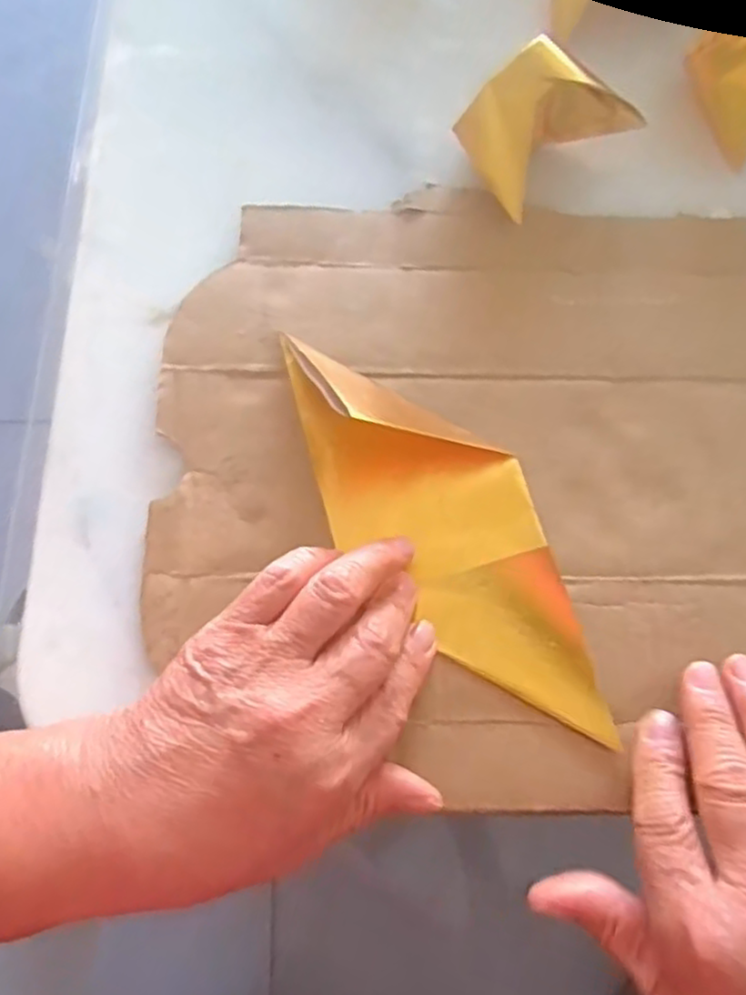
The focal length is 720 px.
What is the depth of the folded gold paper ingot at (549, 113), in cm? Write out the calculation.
Opposite edges: (476, 174), (597, 78)
True span ≈ 7.5 cm
Span in pixels = sqrt((597 - 476)^2 + (174 - 78)^2) = 154 px
Depth = focal length * true span / span in pixels = 720 * 7.5 / 154 = 35.1 cm
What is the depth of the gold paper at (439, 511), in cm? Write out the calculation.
Opposite edges: (292, 388), (612, 718)
True span ≈ 19.7 cm
Span in pixels = sqrt((612 - 292)^2 + (718 - 388)^2) = 460 px
Depth = focal length * true span / span in pixels = 720 * 19.7 / 460 = 30.8 cm
